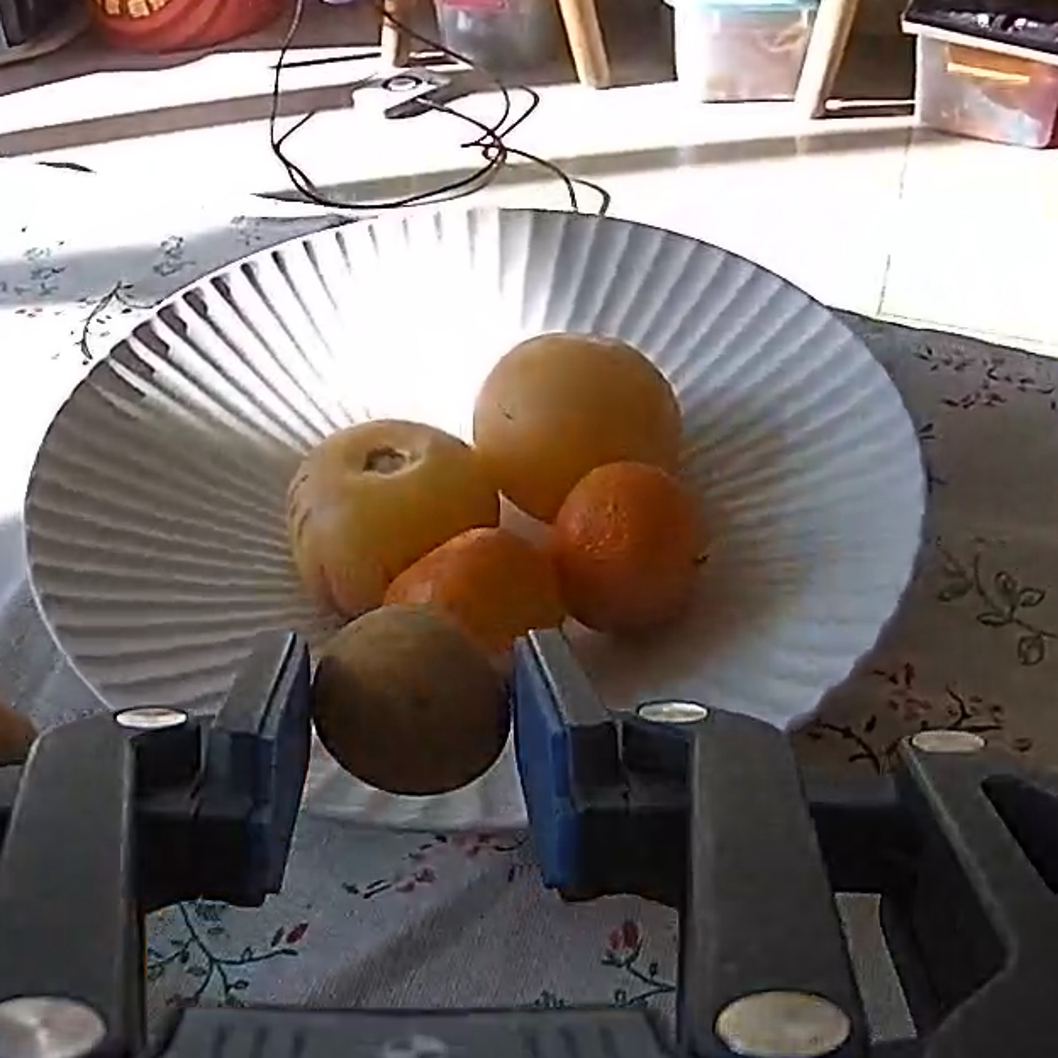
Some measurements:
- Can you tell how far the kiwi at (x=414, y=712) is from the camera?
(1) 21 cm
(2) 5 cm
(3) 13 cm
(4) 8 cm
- 3
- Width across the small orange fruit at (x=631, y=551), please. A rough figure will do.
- 3 cm
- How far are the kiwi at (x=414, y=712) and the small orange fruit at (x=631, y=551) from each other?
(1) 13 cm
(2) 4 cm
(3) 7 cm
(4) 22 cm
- 1
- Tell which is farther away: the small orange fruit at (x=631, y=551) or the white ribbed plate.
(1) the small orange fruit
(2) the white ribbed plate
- 2
